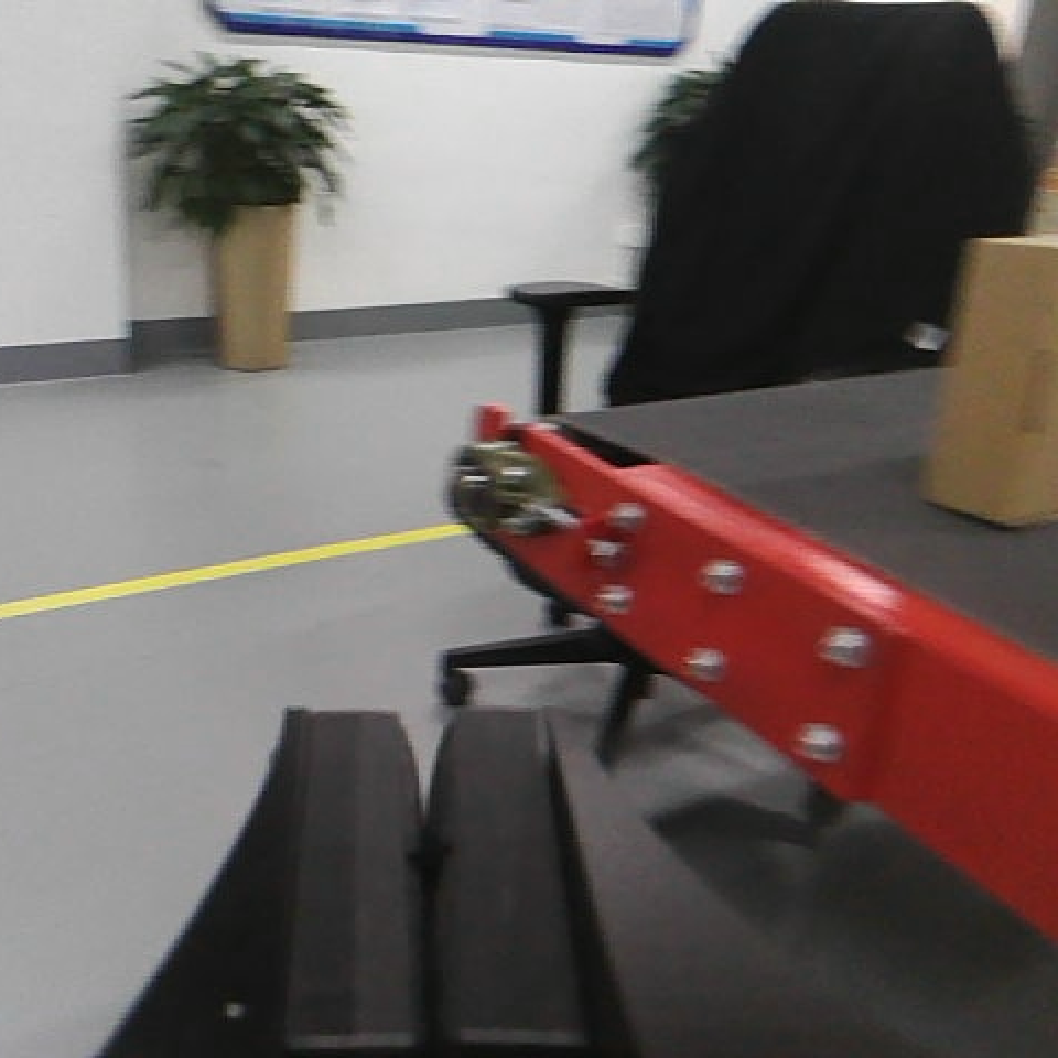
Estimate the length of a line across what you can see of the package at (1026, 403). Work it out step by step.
Actual span: about 18.9 cm
Edges: (1026, 236), (1026, 525)
Apparent span = 525 - 236 = 289 px
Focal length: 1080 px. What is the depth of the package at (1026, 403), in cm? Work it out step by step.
Distance from the camera = focal length * actual span / apparent span = 1080 * 18.9 / 289 = 70.6 cm
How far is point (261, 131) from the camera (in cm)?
318.7
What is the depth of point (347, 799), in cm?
10.0
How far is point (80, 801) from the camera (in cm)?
156.3
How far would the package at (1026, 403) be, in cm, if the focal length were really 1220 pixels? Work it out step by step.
Distance from the camera = focal length * actual span / apparent span = 1220 * 18.9 / 289 = 79.8 cm
